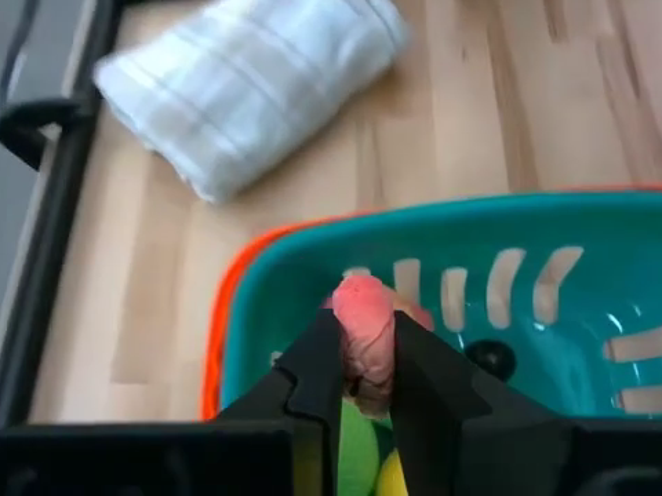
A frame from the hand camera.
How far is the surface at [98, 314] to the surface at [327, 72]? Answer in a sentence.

The distance of the surface at [98, 314] from the surface at [327, 72] is about 23.6 cm.

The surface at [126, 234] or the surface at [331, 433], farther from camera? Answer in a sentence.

Of the surface at [126, 234] and the surface at [331, 433], the more distant from the viewpoint is the surface at [126, 234].

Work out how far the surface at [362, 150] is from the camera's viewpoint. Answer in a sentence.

The surface at [362, 150] lies at roughly 33.0 cm from the camera.

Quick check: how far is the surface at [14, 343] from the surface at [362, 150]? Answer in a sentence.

In the real scene, the surface at [14, 343] and the surface at [362, 150] are separated by 28.8 cm, point to point.

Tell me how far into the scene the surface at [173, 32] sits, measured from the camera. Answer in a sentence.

Seen from the camera, the surface at [173, 32] lies at a depth of 31.4 cm.

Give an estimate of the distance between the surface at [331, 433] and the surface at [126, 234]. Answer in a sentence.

The actual distance between the surface at [331, 433] and the surface at [126, 234] is close to 31.4 cm.

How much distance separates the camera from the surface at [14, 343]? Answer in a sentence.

The camera sees the surface at [14, 343] at a depth of 31.2 cm.

